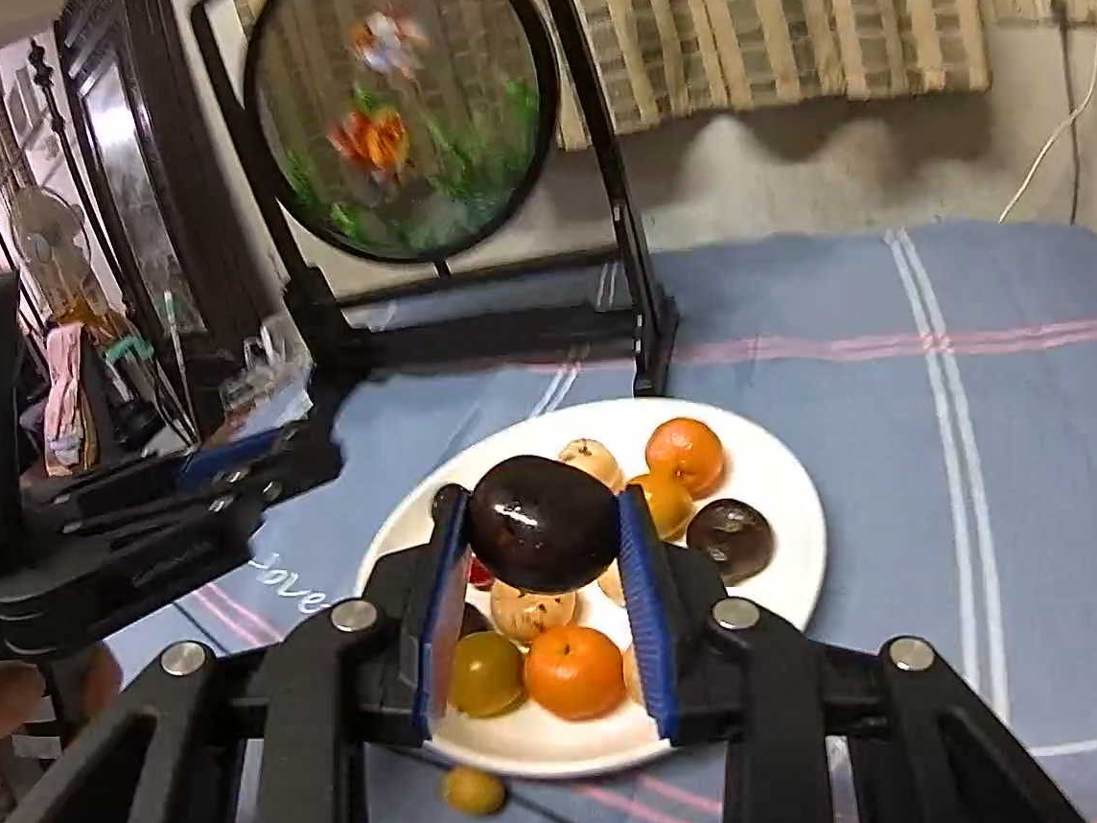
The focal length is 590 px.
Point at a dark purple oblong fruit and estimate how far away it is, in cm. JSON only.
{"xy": [542, 522], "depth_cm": 11.2}
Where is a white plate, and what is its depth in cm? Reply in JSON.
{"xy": [525, 742], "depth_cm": 22.4}
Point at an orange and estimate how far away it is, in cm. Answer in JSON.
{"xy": [573, 669], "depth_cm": 22.3}
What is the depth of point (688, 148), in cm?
100.1
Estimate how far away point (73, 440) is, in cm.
151.2
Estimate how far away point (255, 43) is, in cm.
42.8
